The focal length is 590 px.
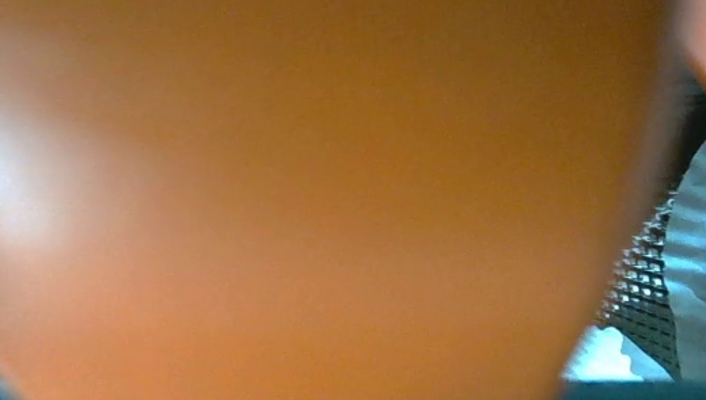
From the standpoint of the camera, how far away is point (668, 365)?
15.6 centimetres

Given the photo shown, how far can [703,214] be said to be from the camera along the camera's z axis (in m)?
0.136

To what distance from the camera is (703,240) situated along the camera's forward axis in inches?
5.37

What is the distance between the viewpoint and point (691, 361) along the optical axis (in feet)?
0.477

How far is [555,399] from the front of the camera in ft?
0.112
